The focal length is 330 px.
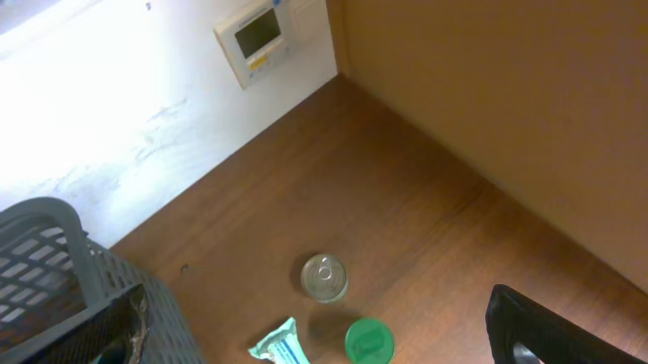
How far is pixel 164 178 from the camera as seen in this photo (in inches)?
24.75

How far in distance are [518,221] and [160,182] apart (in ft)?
2.148

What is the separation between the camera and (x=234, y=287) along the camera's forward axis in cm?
57.6

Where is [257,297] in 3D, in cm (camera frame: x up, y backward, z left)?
(-20.1, -56.3, 10.9)

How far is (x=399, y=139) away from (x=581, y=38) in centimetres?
35.5

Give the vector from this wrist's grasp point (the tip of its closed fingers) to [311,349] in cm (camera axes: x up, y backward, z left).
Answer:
(-23.0, -41.9, 1.5)

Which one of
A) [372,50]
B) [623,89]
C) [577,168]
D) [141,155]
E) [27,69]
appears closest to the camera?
[623,89]

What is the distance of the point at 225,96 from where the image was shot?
0.598 metres

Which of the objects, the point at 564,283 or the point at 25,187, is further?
the point at 564,283

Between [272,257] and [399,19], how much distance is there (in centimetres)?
45.6

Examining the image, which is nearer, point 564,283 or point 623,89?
point 623,89

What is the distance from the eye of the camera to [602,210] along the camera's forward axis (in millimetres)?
454

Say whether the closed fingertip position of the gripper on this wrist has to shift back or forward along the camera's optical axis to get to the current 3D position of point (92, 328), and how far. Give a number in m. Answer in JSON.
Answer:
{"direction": "back", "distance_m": 0.024}

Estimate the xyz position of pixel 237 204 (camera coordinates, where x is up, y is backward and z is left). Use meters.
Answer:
(-0.048, -0.653, 0.166)

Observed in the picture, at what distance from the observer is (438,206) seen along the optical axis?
0.592 metres

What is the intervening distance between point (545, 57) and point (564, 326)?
0.418 m

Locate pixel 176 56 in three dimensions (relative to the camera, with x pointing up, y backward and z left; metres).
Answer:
(0.187, -0.488, 0.216)

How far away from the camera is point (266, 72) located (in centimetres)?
61.5

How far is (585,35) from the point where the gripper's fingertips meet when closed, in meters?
0.410

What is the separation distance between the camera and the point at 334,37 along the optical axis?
2.229 ft

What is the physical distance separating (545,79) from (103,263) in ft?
1.844

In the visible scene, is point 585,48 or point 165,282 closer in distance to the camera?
point 585,48

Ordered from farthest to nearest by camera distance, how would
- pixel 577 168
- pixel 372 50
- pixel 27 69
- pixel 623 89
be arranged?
pixel 372 50 > pixel 577 168 > pixel 27 69 > pixel 623 89

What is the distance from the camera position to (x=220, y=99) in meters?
0.595

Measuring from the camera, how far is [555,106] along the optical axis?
0.412 metres

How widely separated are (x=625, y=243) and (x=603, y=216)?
4.7 centimetres

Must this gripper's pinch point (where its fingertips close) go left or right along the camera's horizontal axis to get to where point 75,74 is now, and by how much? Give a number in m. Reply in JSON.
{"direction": "left", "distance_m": 0.314}
